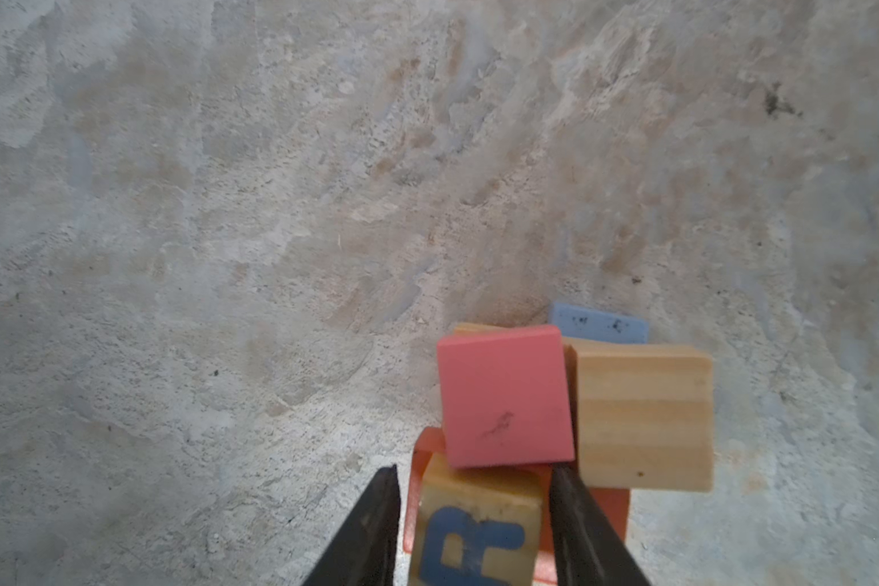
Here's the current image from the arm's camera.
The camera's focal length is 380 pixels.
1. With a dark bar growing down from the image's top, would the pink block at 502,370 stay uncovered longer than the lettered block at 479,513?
no
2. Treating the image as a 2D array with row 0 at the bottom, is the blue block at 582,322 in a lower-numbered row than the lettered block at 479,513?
no
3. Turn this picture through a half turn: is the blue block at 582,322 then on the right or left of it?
left
